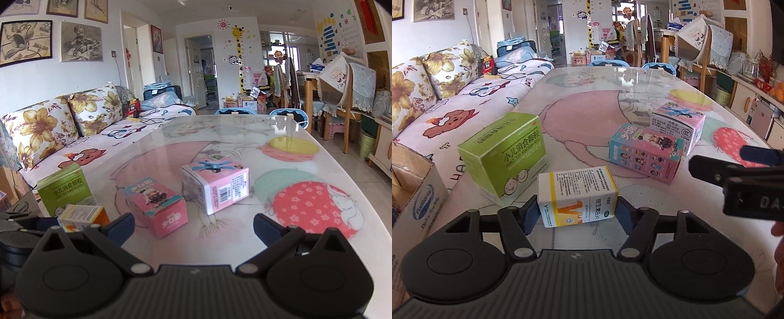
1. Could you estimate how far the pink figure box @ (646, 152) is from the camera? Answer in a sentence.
The camera is 6.8in from the pink figure box @ (646, 152).
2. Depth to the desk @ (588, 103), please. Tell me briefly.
14.8in from the camera.
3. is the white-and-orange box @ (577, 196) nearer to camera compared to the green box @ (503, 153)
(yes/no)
yes
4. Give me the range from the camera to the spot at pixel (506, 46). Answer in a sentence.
It's roughly 56.6in from the lens.
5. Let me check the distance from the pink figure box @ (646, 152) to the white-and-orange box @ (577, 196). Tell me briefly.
Around 3.7in.
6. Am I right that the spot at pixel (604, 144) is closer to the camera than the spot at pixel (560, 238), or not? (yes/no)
no
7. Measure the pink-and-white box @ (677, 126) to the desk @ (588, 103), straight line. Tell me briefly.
Around 8.3in, point to point.
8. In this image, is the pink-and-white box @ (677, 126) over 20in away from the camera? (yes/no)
no
